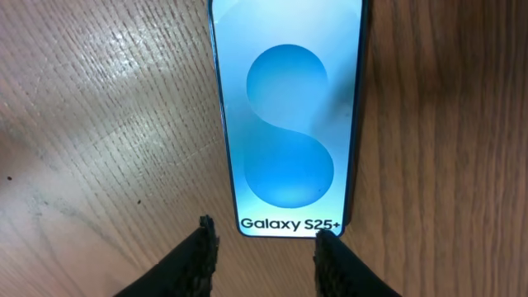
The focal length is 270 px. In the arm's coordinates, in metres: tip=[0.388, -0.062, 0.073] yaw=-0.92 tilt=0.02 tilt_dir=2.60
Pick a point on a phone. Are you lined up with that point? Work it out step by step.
Phone: at (288, 124)
Going straight down, the gripper lands at: (267, 149)
Offset right in the picture ≈ 0.013 m
Offset up in the picture ≈ 0.017 m
Picture right, in the arm's axes = (cos(yaw), sin(yaw)) = (cos(-0.92), sin(-0.92)) = (0.606, -0.796)
Picture up, in the arm's axes = (-sin(yaw), cos(yaw)) = (0.796, 0.606)
Move = offset right × picture right + offset up × picture up = 0.013 × (0.606, -0.796) + 0.017 × (0.796, 0.606) = (0.021, 0.000) m
New position = tip + move = (0.388, -0.062) + (0.021, 0.000) = (0.409, -0.062) m
Length of the move = √(0.021² + 0.000²) = 0.021 m
Lined up (within 0.02 m)? 0.021 ≥ 0.02, so no
